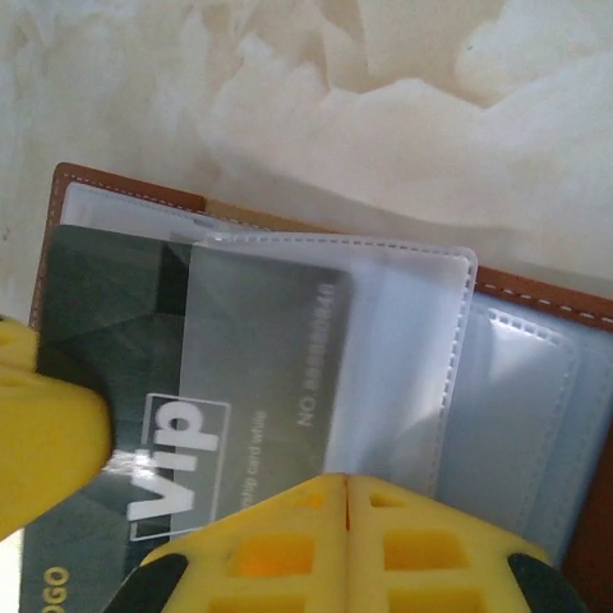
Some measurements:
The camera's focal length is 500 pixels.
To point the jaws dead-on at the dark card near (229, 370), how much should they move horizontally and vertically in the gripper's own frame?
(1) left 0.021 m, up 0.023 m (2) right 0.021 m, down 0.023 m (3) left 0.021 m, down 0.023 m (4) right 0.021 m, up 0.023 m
(1)
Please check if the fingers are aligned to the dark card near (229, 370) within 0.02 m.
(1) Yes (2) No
(2)
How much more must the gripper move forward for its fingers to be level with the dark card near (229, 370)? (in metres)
0.008 m.
